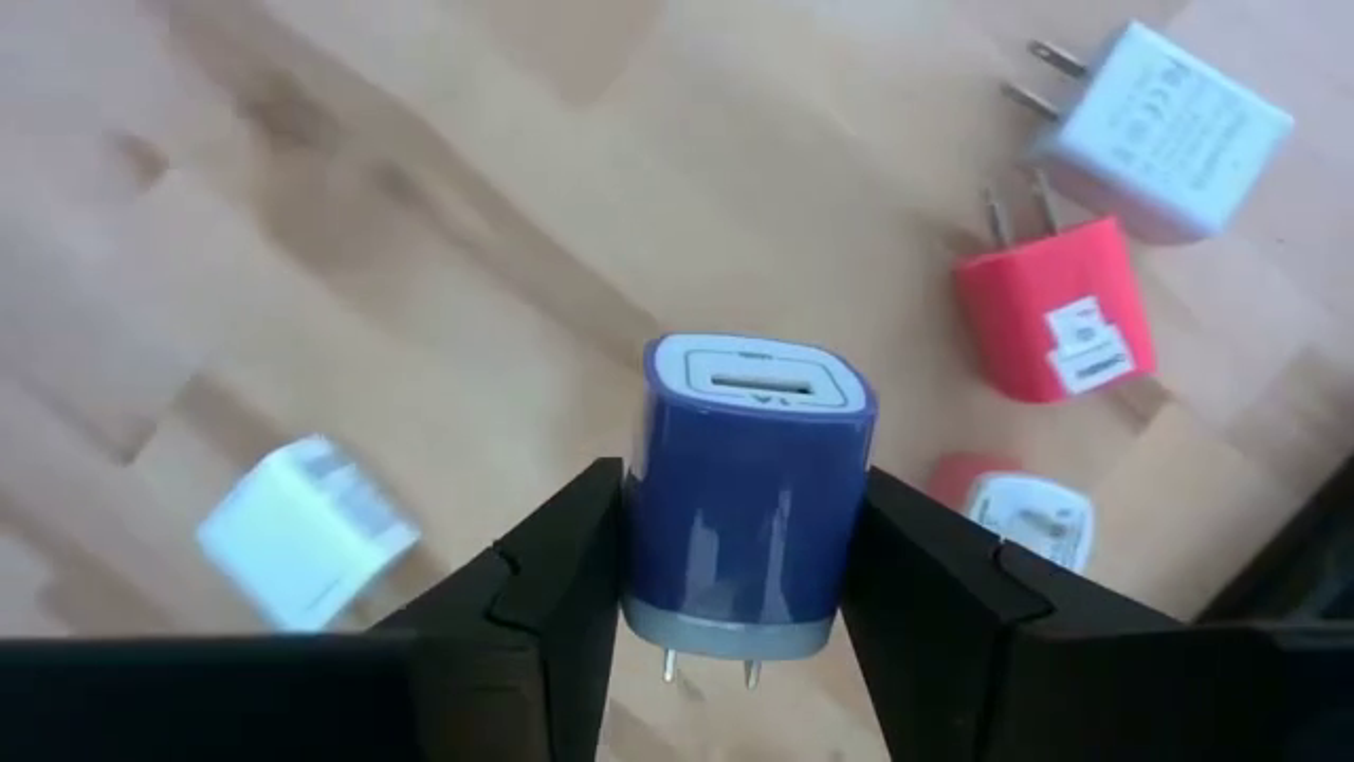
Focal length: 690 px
<question>the depth at the red charger at (x=1052, y=307) in centimetres? Return JSON.</question>
<answer>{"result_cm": 16.4}</answer>
<question>Tell me how wide the small blue plug-in charger at (x=754, y=492) is. (Unit: centimetres) Return JSON.</question>
<answer>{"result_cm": 2.8}</answer>
<question>How far is the white cube from me, looking through this camera in centimetres? Return JSON.</question>
<answer>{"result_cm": 18.8}</answer>
<question>Which is further into the scene, the white charger at (x=1164, y=128) or the small blue plug-in charger at (x=754, y=492)? Return JSON.</question>
<answer>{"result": "white charger"}</answer>
